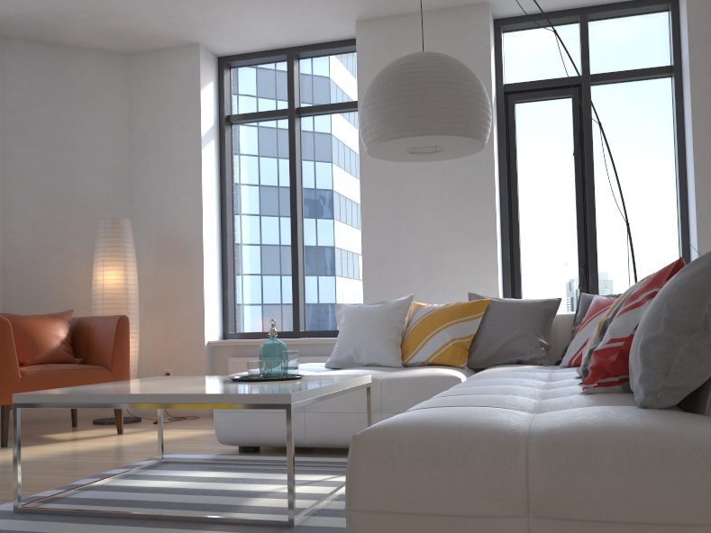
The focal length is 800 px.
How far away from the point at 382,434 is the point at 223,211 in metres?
5.06

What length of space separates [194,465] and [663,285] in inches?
95.1

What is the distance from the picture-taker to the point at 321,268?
6.56 m

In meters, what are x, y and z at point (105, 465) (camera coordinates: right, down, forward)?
(-1.26, 1.00, 3.97)

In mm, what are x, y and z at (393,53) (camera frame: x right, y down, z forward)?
(280, -1590, 6050)

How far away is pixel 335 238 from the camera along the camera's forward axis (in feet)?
21.5

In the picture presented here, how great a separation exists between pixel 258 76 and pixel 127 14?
131 cm

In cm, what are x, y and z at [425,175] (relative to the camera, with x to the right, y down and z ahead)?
(51, -67, 592)

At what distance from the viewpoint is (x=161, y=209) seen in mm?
6467

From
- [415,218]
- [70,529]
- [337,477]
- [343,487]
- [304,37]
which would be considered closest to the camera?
[70,529]

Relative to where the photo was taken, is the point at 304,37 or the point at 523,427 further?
the point at 304,37

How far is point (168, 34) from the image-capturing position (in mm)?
6265

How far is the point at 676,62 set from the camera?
5.85 m

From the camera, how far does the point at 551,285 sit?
608 centimetres

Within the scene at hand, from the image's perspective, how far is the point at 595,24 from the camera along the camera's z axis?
20.1 ft

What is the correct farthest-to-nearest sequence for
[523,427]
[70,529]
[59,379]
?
[59,379] → [70,529] → [523,427]

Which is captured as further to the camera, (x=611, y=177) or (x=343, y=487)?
(x=611, y=177)

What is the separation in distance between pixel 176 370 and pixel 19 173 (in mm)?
1956

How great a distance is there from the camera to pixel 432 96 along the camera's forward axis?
3390 millimetres

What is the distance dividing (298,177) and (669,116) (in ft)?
9.34

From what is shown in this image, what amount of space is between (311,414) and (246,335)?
2558 mm

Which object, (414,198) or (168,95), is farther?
(168,95)

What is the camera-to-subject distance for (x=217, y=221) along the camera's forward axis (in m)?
6.63
